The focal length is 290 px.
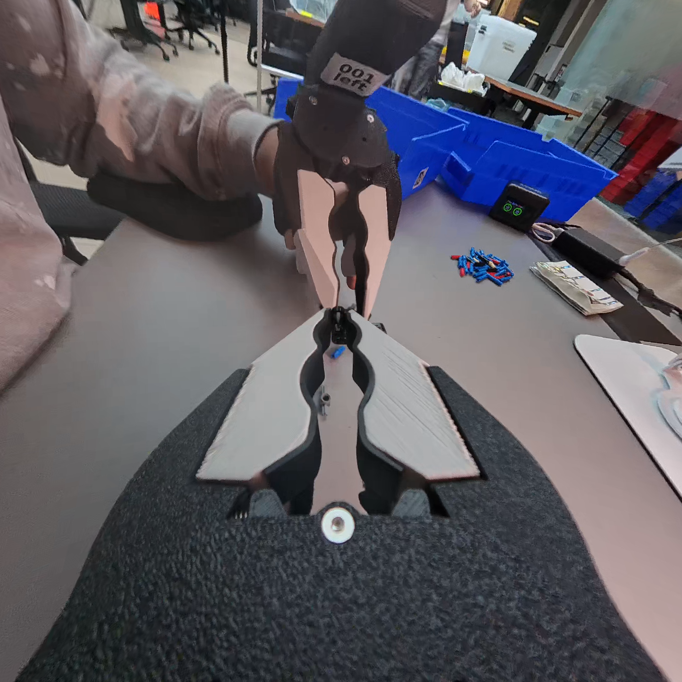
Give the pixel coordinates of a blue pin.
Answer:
[336,351]

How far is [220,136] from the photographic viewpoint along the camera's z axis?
266 millimetres

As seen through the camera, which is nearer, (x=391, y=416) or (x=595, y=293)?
(x=391, y=416)

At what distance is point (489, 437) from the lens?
0.073 metres

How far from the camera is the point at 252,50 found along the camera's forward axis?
242.1 cm

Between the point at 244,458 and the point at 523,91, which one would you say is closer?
the point at 244,458

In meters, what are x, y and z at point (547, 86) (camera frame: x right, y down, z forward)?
(3.574, -4.398, 4.951)

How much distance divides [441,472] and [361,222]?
0.184m

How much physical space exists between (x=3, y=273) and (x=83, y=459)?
12.2 centimetres

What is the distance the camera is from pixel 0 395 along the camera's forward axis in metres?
0.163

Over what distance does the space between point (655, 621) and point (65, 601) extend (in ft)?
0.990

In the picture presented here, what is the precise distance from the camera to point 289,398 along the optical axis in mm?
83

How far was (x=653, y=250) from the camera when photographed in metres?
3.001

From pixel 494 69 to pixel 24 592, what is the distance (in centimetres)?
499.3

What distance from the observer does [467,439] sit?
0.237ft

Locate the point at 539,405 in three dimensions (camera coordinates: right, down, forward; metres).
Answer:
(0.175, 0.057, 0.252)

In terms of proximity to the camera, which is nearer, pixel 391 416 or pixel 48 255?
pixel 391 416

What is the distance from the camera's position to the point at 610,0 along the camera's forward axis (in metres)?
3.914
